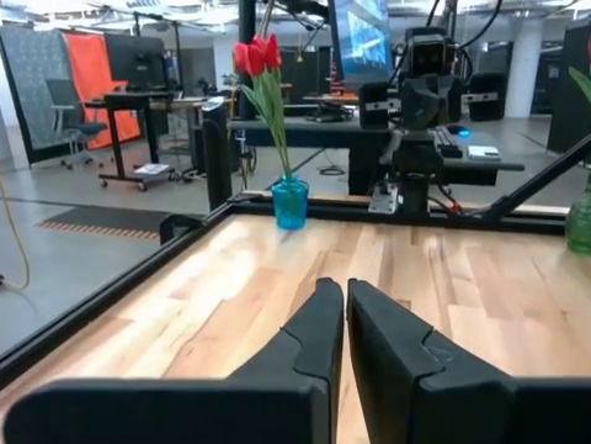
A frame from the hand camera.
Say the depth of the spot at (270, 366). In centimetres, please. 6.1 cm
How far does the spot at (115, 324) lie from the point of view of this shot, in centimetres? 46.2 cm
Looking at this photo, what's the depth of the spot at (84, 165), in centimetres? 542.6 cm
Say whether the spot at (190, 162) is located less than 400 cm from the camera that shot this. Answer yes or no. no
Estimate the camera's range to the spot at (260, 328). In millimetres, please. 449 mm
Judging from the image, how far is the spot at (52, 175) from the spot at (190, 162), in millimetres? 1710 mm
